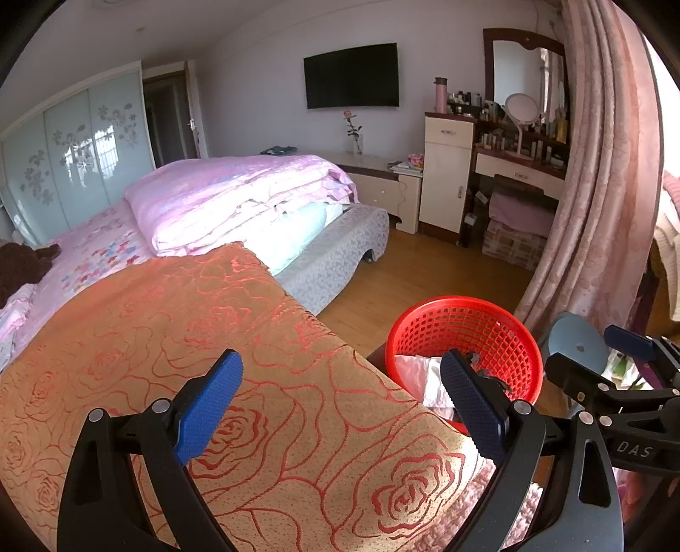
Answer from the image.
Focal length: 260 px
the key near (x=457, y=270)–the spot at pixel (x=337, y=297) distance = No key visible
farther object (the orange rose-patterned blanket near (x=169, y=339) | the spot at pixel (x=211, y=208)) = The spot at pixel (x=211, y=208)
